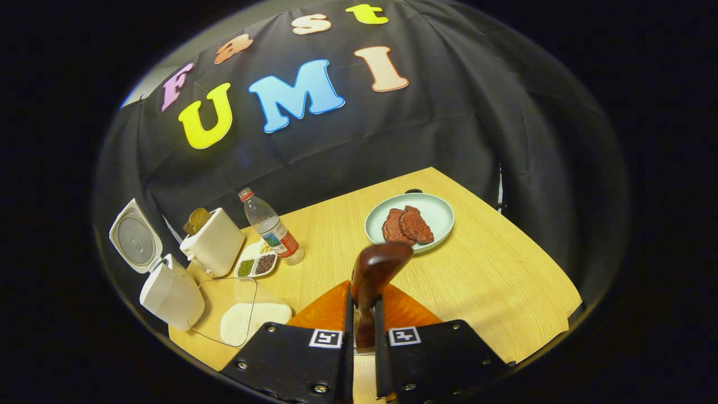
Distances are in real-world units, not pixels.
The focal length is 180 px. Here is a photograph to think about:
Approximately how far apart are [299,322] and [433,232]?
336mm

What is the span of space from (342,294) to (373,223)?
1.074 feet

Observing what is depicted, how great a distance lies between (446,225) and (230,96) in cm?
96.4

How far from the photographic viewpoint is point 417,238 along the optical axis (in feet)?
1.121

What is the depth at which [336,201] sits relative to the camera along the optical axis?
24.67 inches

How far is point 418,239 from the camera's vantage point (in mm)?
340

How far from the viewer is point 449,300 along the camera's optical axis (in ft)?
0.714

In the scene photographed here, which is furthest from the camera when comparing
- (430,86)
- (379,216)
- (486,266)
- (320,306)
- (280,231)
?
(430,86)

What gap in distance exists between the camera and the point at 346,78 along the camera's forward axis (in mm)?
542

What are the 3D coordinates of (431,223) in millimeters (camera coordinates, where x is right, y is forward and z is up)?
(159, 381, -45)

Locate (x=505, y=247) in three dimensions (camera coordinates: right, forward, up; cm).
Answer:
(27.5, 25.0, -9.0)

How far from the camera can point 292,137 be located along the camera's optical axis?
0.634m

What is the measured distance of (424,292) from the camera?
250mm

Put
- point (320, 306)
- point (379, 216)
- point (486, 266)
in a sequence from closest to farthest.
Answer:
point (320, 306) → point (486, 266) → point (379, 216)

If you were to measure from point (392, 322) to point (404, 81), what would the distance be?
2.700ft

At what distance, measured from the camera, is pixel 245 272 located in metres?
0.397

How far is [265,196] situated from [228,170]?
0.238 metres

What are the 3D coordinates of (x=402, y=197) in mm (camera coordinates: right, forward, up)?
(112, 468, 22)

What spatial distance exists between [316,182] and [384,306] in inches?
27.03

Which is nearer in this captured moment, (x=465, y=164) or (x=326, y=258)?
(x=326, y=258)

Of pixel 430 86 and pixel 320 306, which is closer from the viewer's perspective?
pixel 320 306

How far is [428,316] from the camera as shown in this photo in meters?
0.082
